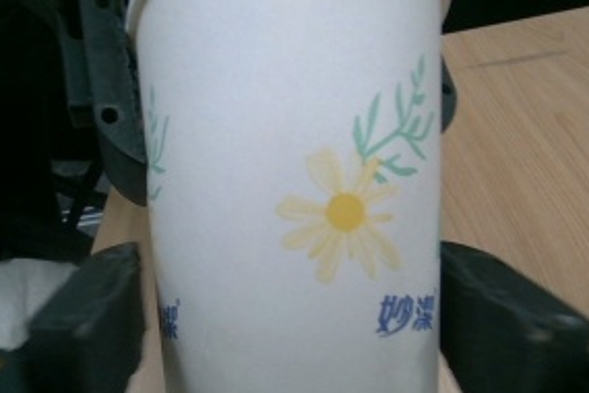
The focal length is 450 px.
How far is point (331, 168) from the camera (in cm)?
7.1
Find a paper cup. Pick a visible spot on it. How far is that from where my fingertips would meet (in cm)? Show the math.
Where the fingertips would meet: pixel (284, 282), depth ≈ 11.2 cm
Paper cup: pixel (290, 87), depth ≈ 6.9 cm
Ahead = object depth - fingertip depth = 6.9 - 11.2 = -4.3 cm
Right of the fingertips ≈ -0.2 cm
Down from the fingertips ≈ -3.3 cm
Total distance = √(ahead² + right² + down²) = √((-4.3)² + (-0.2)² + (-3.3)²) = 5.4 cm
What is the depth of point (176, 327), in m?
0.08
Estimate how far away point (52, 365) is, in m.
0.07
